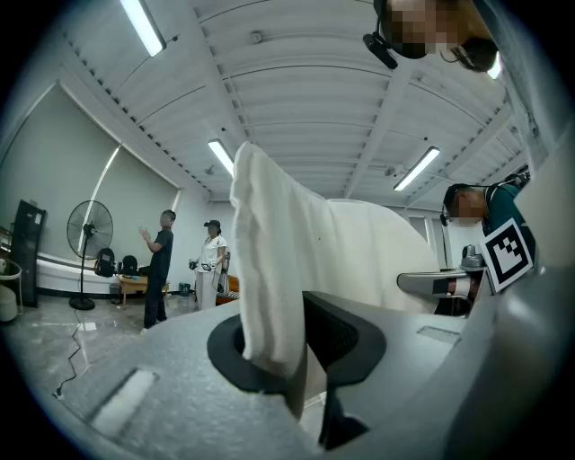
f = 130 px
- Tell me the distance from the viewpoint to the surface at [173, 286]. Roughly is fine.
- 2.6 m
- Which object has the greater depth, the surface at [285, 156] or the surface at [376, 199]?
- the surface at [376, 199]
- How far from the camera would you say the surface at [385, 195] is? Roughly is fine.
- 3.1 m
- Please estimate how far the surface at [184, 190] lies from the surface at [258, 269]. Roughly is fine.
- 3.9 m
